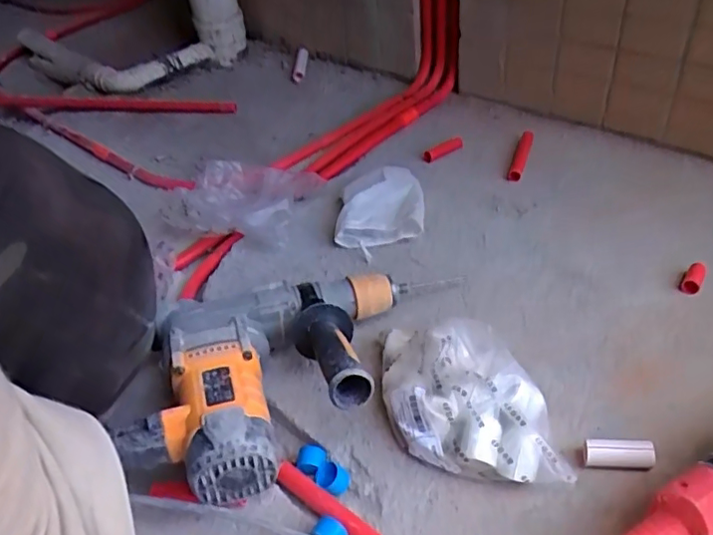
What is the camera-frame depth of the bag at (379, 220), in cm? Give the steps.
Edges: (370, 171), (370, 262)
True size across the view ≈ 13.3 cm
Size in pixels = 262 − 171 = 91 px
Focal length ≈ 580 px
Depth = focal length × true size ÷ size in pixels = 580 × 13.3 ÷ 91 = 84.8 cm
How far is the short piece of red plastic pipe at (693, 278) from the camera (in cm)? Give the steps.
Edges: (700, 262), (686, 294)
True size across the view ≈ 4.4 cm
Size in pixels = √((700 − 686)² + (294 − 262)²) = 35 px
Depth = focal length × true size ÷ size in pixels = 580 × 4.4 ÷ 35 = 72.9 cm
